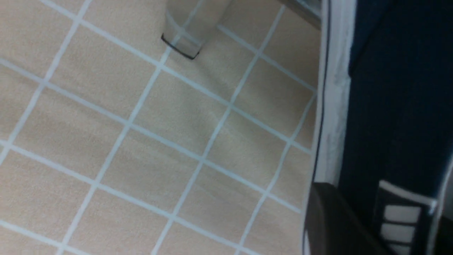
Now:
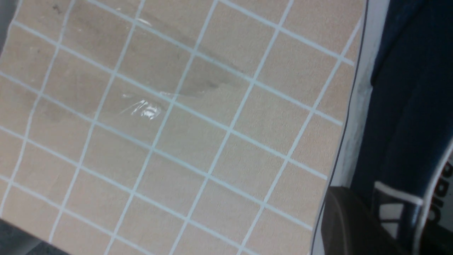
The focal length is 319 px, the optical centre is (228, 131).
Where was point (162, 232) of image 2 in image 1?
out of view
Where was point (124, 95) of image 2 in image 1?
out of view
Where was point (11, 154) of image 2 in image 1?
out of view
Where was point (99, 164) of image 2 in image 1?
out of view
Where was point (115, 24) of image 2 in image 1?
out of view
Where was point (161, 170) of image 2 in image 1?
out of view
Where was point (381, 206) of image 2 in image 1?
on the gripper
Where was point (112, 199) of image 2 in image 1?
out of view
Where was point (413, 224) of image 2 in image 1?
on the gripper
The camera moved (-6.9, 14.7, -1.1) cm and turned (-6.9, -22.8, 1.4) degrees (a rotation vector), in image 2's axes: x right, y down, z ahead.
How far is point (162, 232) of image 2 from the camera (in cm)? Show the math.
Same point in image 1: out of view, so can't triangulate
Estimated depth ≈ 26.3 cm
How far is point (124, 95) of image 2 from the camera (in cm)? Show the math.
Same point in image 1: out of view, so can't triangulate
Estimated depth ≈ 24.9 cm
